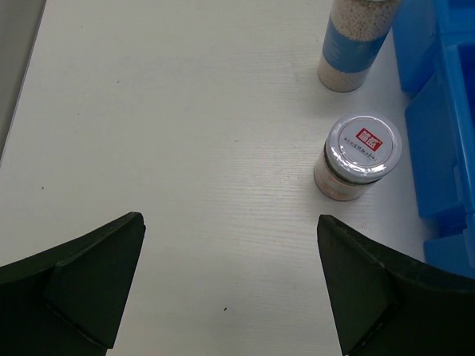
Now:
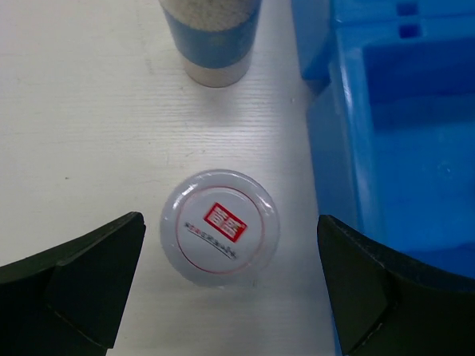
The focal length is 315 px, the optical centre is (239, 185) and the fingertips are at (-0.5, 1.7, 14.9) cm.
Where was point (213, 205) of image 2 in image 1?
[362, 129]
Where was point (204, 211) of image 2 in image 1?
[356, 132]
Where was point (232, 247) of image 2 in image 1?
[373, 153]
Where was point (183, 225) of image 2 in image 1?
[343, 139]
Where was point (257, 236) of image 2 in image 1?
[388, 152]
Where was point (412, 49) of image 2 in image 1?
out of view
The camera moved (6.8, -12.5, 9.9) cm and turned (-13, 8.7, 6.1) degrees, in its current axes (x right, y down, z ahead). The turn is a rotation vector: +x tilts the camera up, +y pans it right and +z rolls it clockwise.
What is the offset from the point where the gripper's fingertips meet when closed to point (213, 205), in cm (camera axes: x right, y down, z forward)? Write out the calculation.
Same point in image 1: (362, 129)
Lens distortion: small
Without the rotation = (362, 129) rotated by (13, -8.7, -6.1) degrees = (306, 44)
Disparity in y = 44 - 205 = -161 px
Pixels from centre = 44 - 185 = -141 px
Depth = (focal length * move down - pixels from centre * move ahead) / disparity = (315 * (-12.5) - (-141) * 9.9) / (-161) = (-3937.5 - (-1395.9)) / (-161) = -2541.6 / (-161) = 15.8 cm
Right of the camera = (x - centre x) * depth / focal length = (213 - 239) * 15.8 / 315 = -1.3 cm
Down from the camera = (y - centre y) * depth / focal length = (205 - 185) * 15.8 / 315 = 1.0 cm
Offset = (right, down, depth) - fingertips = (-1.3, 1.0, 15.8) - (-0.5, 1.7, 14.9) = (-0.8, -0.7, 0.9) cm
Would the fingertips close on that exact spot? maybe
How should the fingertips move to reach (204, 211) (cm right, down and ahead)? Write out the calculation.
Same point in image 1: (356, 132)
Lens distortion: small
Without the rotation = (356, 132) rotated by (13, -8.7, -6.1) degrees = (300, 48)
Disparity in y = 48 - 211 = -163 px
Pixels from centre = 48 - 185 = -137 px
Depth = (focal length * move down - pixels from centre * move ahead) / disparity = (315 * (-12.5) - (-137) * 9.9) / (-163) = (-3937.5 - (-1356.3)) / (-163) = -2581.2 / (-163) = 15.8 cm
Right of the camera = (x - centre x) * depth / focal length = (204 - 239) * 15.8 / 315 = -1.8 cm
Down from the camera = (y - centre y) * depth / focal length = (211 - 185) * 15.8 / 315 = 1.3 cm
Offset = (right, down, depth) - fingertips = (-1.8, 1.3, 15.8) - (-0.5, 1.7, 14.9) = (-1.3, -0.4, 0.9) cm
Would the fingertips close on that exact spot? maybe
